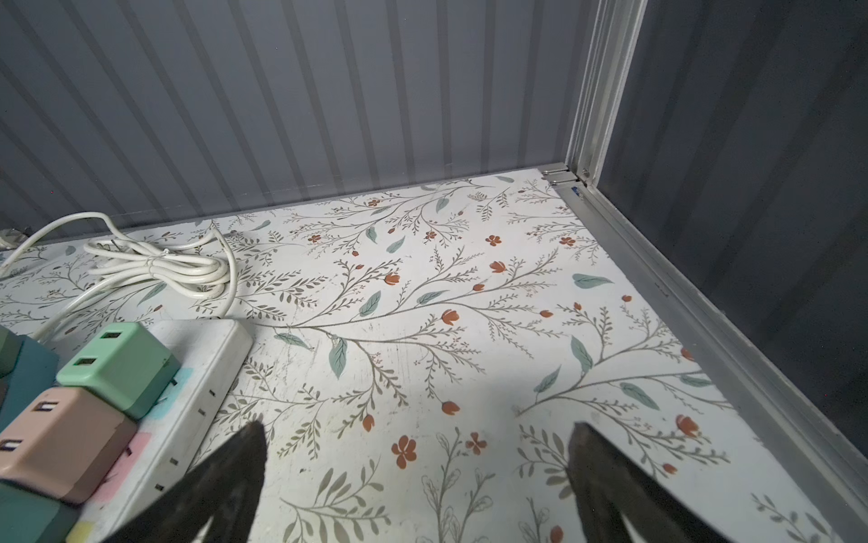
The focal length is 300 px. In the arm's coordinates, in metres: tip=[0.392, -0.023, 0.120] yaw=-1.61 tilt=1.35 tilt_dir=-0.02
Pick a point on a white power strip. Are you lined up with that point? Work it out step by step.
White power strip: at (209, 345)
Where the gripper would land, going straight down: (434, 531)
Error right in the image ≈ -0.166 m
Error up in the image ≈ 0.105 m
Image right, in the arm's axes = (cos(yaw), sin(yaw)) = (cos(-1.61), sin(-1.61)) = (-0.039, -0.999)
Image up, in the arm's axes = (-sin(yaw), cos(yaw)) = (0.999, -0.039)
Move = error right * image right + error up * image up = -0.166 * (-0.039, -0.999) + 0.105 * (0.999, -0.039) = (0.111, 0.162) m
New position = tip + move = (0.392, -0.023) + (0.111, 0.162) = (0.503, 0.139) m
Length of the move = sqrt(0.111^2 + 0.162^2) = 0.196 m
Lined up (within 0.02 m)? 0.196 >= 0.02, so no
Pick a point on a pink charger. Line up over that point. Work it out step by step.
Pink charger: at (64, 442)
Where the gripper would land, going straight down: (434, 531)
Error right in the image ≈ -0.183 m
Error up in the image ≈ 0.027 m
Image right, in the arm's axes = (cos(yaw), sin(yaw)) = (cos(-1.61), sin(-1.61)) = (-0.039, -0.999)
Image up, in the arm's axes = (-sin(yaw), cos(yaw)) = (0.999, -0.039)
Move = error right * image right + error up * image up = -0.183 * (-0.039, -0.999) + 0.027 * (0.999, -0.039) = (0.034, 0.182) m
New position = tip + move = (0.392, -0.023) + (0.034, 0.182) = (0.426, 0.159) m
Length of the move = sqrt(0.034^2 + 0.182^2) = 0.185 m
Lined up already (within 0.02 m)? 0.185 >= 0.02, so no
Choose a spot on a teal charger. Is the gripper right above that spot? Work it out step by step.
Teal charger: at (125, 366)
Where the gripper would land, going straight down: (434, 531)
Error right in the image ≈ -0.181 m
Error up in the image ≈ 0.067 m
Image right, in the arm's axes = (cos(yaw), sin(yaw)) = (cos(-1.61), sin(-1.61)) = (-0.039, -0.999)
Image up, in the arm's axes = (-sin(yaw), cos(yaw)) = (0.999, -0.039)
Move = error right * image right + error up * image up = -0.181 * (-0.039, -0.999) + 0.067 * (0.999, -0.039) = (0.074, 0.178) m
New position = tip + move = (0.392, -0.023) + (0.074, 0.178) = (0.466, 0.155) m
Length of the move = sqrt(0.074^2 + 0.178^2) = 0.193 m
Lined up (within 0.02 m)? 0.193 >= 0.02, so no
